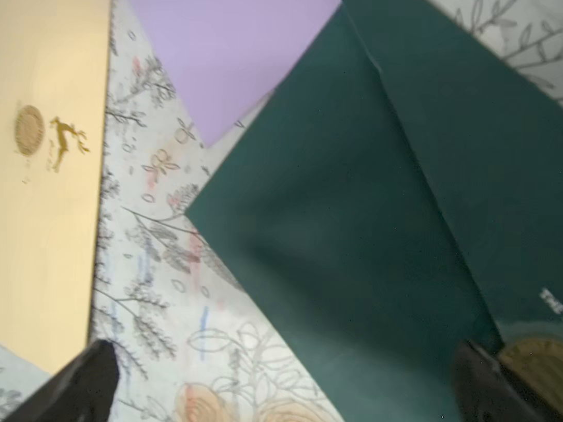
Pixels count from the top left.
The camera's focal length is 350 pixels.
Is the gap between the fingertips and the round gold seal at (553, 364) smaller than 3 centimetres?
Answer:
no
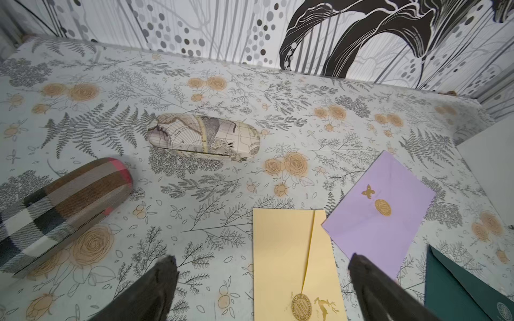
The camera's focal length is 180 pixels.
Is the gap between the fingertips and the long cream envelope at (297, 289) smaller than 10 centimetres?
Answer:
no
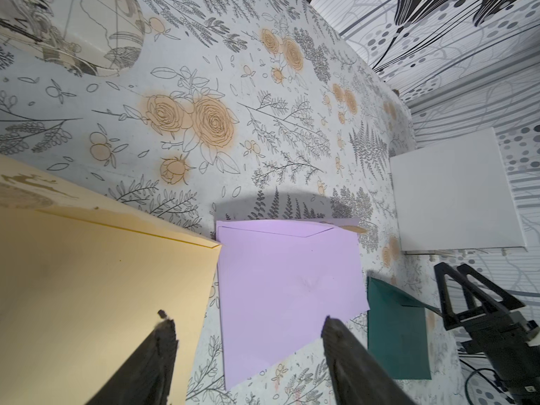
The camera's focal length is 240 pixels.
Is the gap between the fingertips and the paper at (289, 265) smaller than 30 centimetres?
Answer:
yes
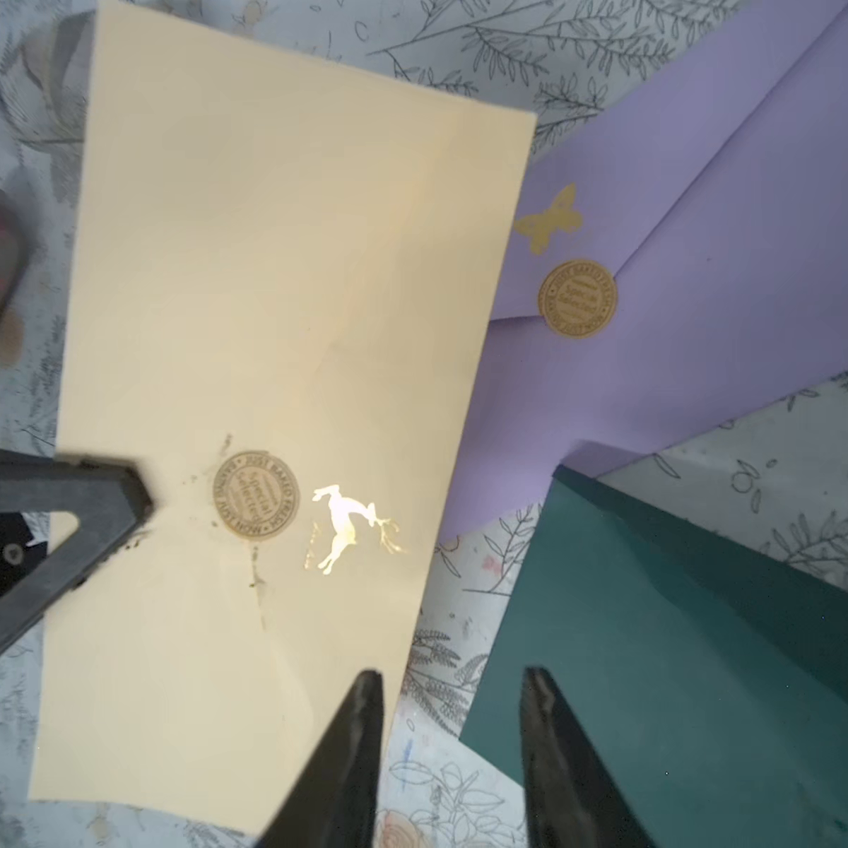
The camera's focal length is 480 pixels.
Is the gap between the fingertips and the purple envelope at (808, 213) smaller than 10 centimetres?
Answer:
no
